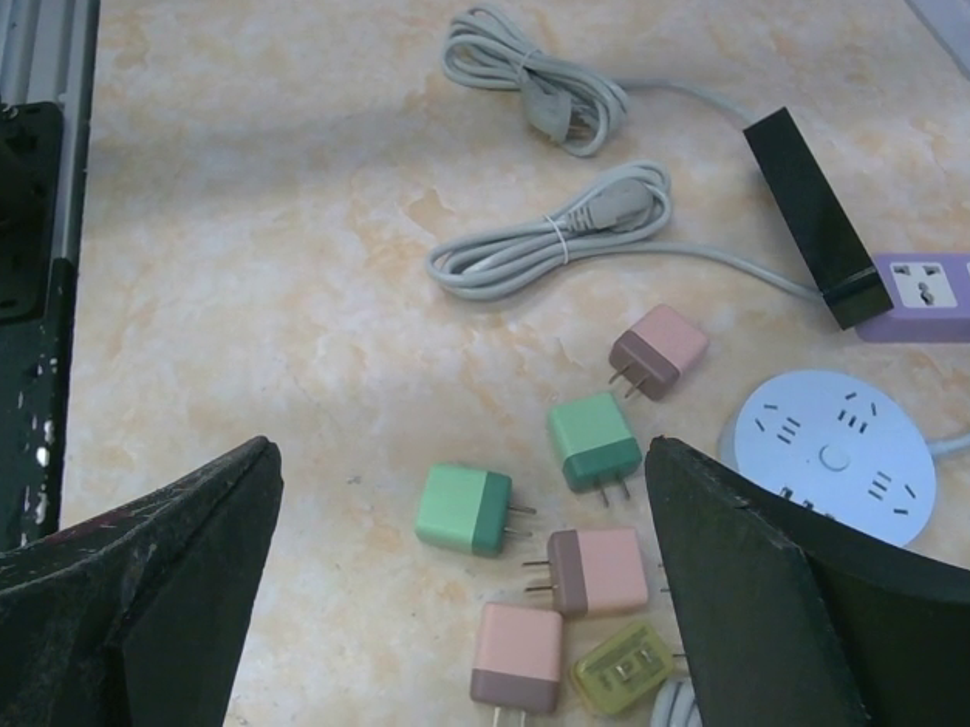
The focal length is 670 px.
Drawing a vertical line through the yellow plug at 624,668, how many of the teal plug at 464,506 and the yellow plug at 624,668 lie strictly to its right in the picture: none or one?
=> none
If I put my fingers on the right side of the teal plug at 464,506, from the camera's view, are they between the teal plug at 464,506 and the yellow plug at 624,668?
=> yes
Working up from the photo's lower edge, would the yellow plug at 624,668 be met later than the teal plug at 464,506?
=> no
